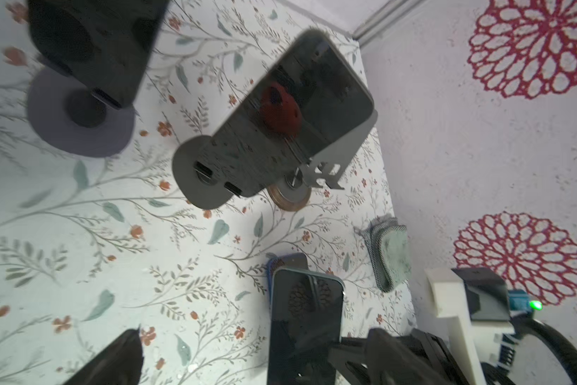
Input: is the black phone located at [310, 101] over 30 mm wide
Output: yes
